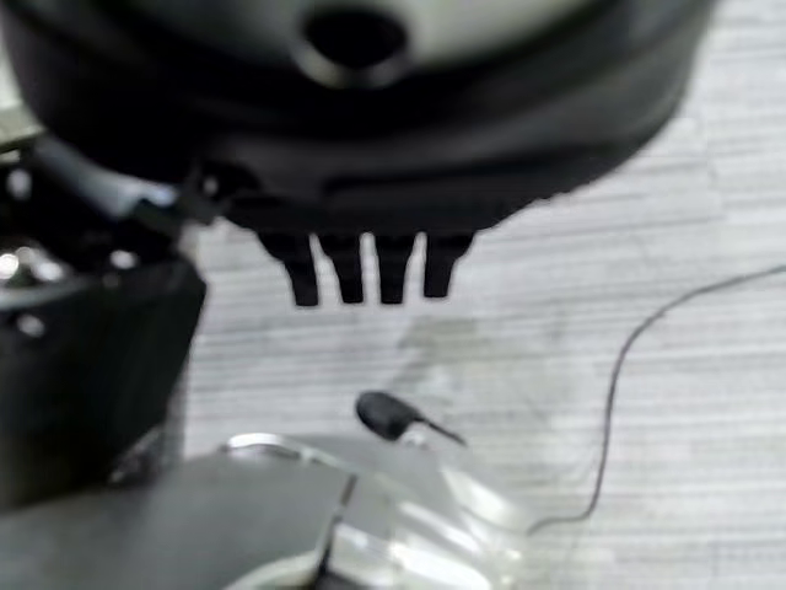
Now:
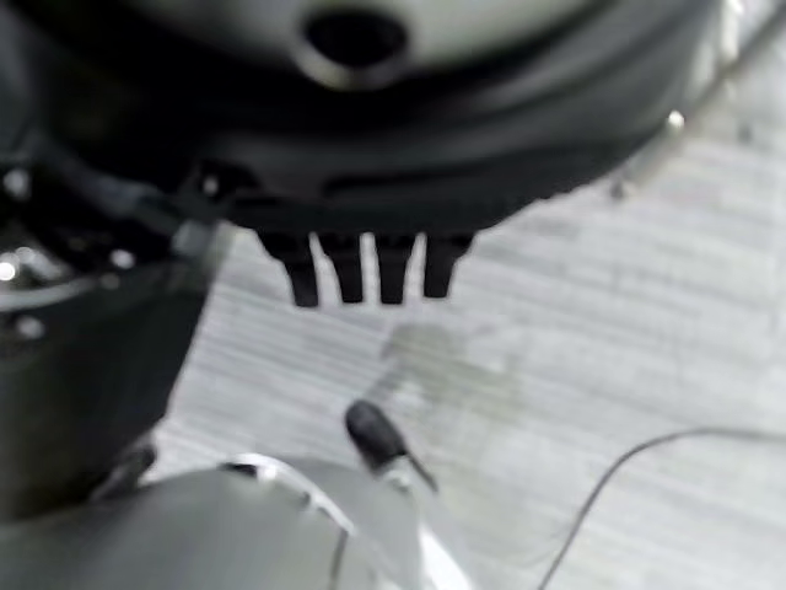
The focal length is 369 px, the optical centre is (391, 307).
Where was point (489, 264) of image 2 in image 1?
hidden
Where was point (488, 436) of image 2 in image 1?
[496, 377]
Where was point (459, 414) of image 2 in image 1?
[463, 368]
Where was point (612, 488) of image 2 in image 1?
[626, 379]
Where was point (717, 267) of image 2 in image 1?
hidden
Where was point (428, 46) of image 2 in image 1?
on the gripper
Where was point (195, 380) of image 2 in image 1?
[216, 432]
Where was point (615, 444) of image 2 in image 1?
[614, 338]
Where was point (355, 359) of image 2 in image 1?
[352, 356]
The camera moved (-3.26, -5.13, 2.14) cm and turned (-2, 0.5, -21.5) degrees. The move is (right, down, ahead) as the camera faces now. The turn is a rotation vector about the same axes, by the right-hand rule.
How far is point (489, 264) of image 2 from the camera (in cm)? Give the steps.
In image 1: hidden, so can't triangulate
Depth ≈ 57.5 cm
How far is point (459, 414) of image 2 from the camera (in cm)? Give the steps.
In image 1: (463, 368)
Lens distortion: small
Corrected for the turn = (463, 368) rotated by (2, -0.5, 21.5) degrees = (435, 376)
Parallax in y = 376 − 414 = -38 px
Pixels from centre = 376 − 307 = 69 px
Depth = (focal length × move down − pixels from centre × move ahead) ÷ parallax = (369 × (-5.13) − 69 × 2.14) ÷ (-38) = (-1892.97 − 147.66) ÷ (-38) = -2040.63 ÷ (-38) = 53.7 cm
